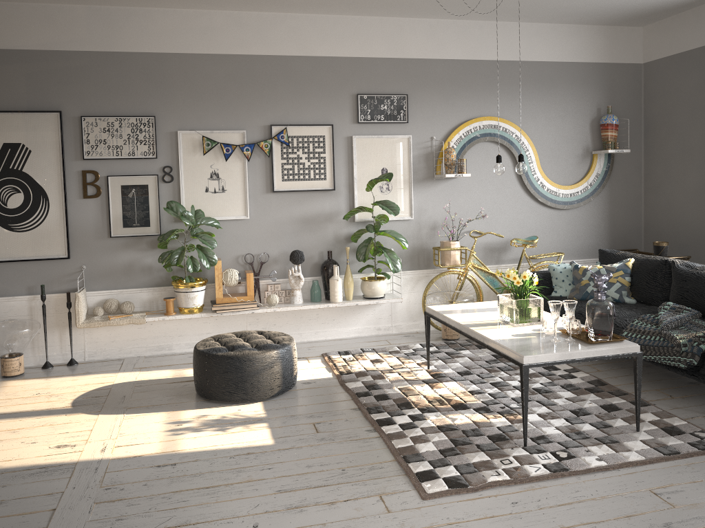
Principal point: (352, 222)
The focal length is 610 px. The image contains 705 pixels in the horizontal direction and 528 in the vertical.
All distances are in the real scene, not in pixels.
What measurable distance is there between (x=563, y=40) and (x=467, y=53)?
3.50ft

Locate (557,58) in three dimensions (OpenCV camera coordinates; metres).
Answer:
(2.07, -1.66, 6.15)

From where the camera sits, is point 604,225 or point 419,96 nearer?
point 419,96

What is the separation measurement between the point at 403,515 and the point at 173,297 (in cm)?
314

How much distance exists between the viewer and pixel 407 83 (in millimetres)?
5781

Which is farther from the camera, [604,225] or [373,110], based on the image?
[604,225]

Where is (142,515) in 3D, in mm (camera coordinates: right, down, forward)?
(-926, 1296, 2691)

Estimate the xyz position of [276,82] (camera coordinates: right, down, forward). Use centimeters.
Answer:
(-69, -127, 549)

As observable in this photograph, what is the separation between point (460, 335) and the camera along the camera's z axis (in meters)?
5.71

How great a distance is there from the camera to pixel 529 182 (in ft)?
20.0

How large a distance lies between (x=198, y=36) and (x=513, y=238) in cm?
355

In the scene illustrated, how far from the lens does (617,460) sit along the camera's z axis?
3.04m

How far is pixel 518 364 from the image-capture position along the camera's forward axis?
10.6ft

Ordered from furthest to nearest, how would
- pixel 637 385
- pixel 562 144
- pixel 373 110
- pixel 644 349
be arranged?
pixel 562 144 > pixel 373 110 > pixel 644 349 > pixel 637 385

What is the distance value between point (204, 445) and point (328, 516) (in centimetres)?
106

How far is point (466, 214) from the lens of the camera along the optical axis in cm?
600

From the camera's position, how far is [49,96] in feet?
16.6

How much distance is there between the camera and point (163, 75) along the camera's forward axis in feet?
17.2

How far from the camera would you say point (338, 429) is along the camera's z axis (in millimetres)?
3582

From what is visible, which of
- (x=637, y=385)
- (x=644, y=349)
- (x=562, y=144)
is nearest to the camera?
(x=637, y=385)

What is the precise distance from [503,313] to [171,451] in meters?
2.17

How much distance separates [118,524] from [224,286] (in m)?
2.68

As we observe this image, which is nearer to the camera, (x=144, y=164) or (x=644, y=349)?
(x=644, y=349)
